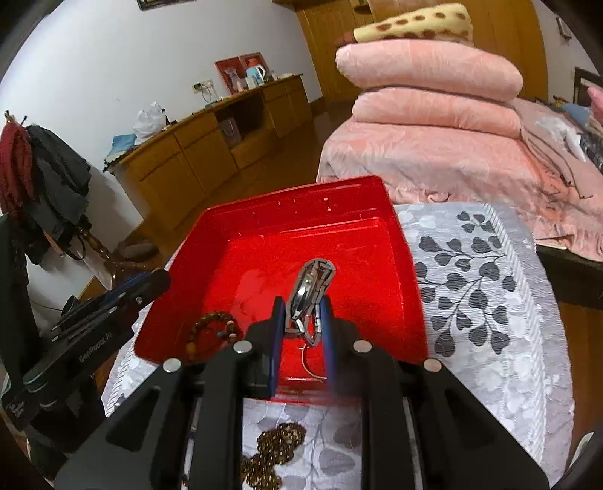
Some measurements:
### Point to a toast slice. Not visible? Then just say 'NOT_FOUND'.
NOT_FOUND

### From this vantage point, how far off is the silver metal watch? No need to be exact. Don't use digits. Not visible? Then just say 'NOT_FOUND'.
twelve centimetres

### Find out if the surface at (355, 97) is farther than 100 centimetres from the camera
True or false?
true

